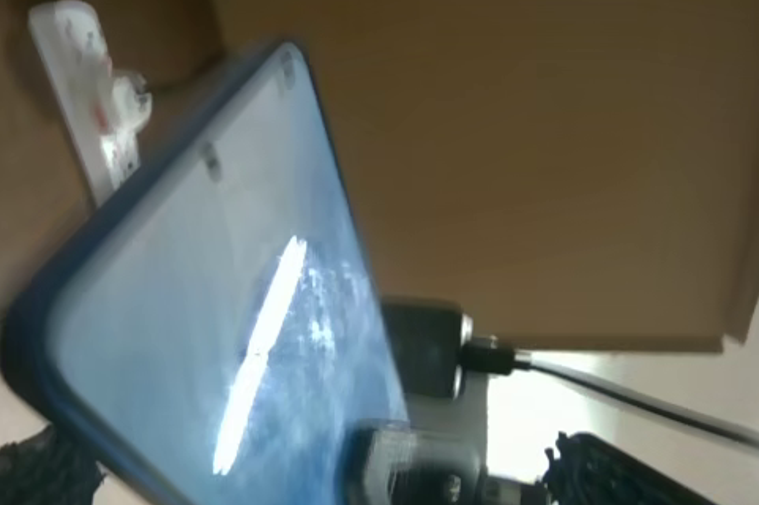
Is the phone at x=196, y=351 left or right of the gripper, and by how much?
Left 1.9 cm.

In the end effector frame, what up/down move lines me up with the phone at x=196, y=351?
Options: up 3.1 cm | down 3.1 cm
up 3.1 cm

